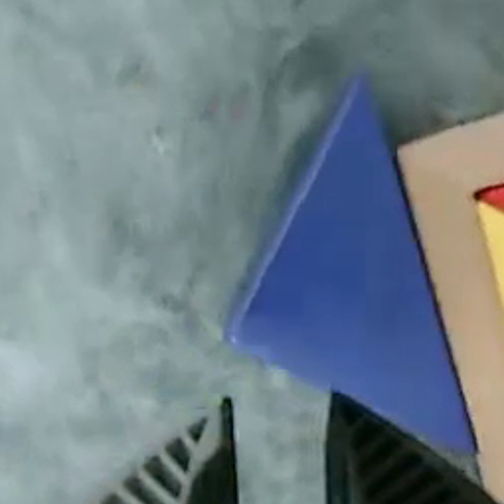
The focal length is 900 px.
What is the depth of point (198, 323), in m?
0.152
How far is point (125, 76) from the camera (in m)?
0.143
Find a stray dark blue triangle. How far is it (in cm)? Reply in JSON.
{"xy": [344, 267], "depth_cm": 14.0}
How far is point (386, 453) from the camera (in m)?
0.116
